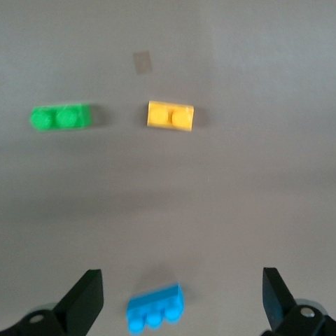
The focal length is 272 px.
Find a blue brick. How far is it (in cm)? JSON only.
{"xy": [156, 311], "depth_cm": 45.0}
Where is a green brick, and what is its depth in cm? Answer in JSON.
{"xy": [60, 118], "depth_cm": 35.1}
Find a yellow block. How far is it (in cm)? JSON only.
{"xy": [170, 116], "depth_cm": 38.0}
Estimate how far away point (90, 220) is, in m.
0.448
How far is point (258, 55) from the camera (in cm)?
40.4
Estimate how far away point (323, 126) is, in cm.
44.1
